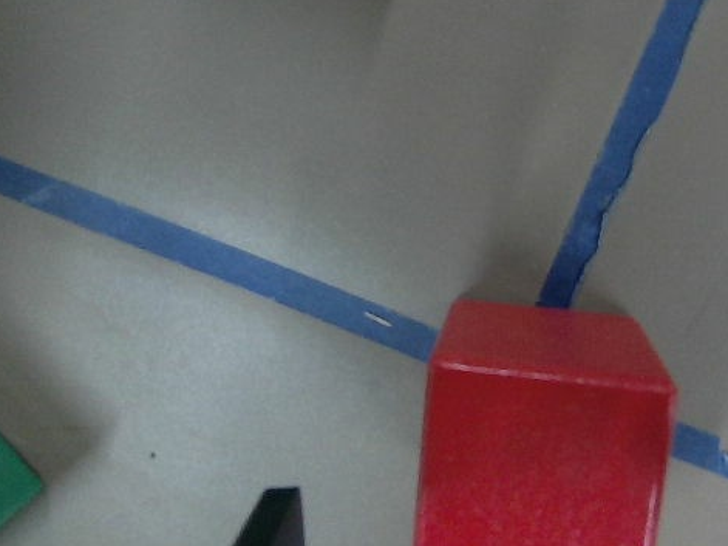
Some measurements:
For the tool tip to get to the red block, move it 0.5 cm to the right, 2.2 cm up and 1.6 cm back.
